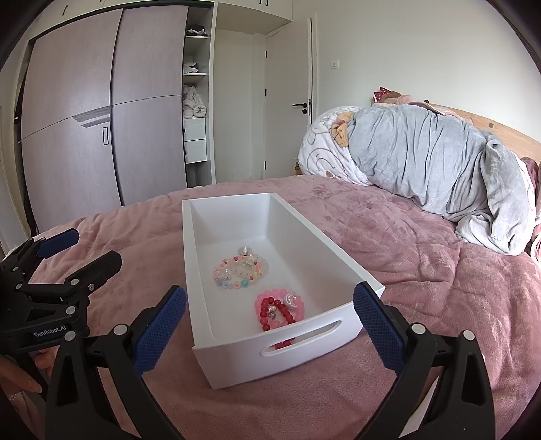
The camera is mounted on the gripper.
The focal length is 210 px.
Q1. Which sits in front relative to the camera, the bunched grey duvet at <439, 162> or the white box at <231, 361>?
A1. The white box is closest.

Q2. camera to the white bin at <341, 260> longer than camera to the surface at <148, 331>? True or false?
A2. true

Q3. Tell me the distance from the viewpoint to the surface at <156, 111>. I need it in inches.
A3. Roughly 50.1 inches.

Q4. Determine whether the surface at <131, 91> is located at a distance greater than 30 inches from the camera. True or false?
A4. true

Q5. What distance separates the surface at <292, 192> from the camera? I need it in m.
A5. About 0.664 meters from the camera.

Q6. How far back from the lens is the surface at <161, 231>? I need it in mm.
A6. Estimated at 423 millimeters.

